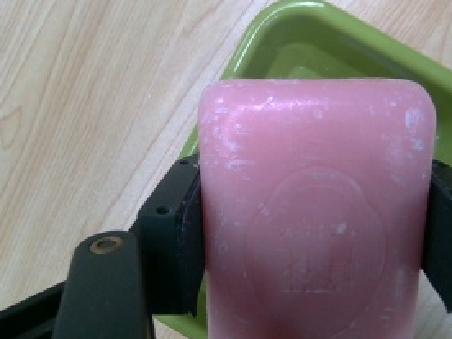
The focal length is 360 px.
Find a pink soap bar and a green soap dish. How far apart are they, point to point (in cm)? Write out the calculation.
Pink soap bar: pixel (316, 146), depth: about 7.3 cm
Green soap dish: pixel (307, 41), depth: about 13.3 cm
Gap in the image plane: about 4.4 cm
Depth gap = 13.3 - 7.3 = 6.0 cm
Distance = sqrt(gap in the image plane^2 + depth gap^2) = sqrt(4.4^2 + 6.0^2) = 7.4 cm
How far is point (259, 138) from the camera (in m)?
0.073
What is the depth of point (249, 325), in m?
0.080
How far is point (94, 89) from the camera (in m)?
0.163
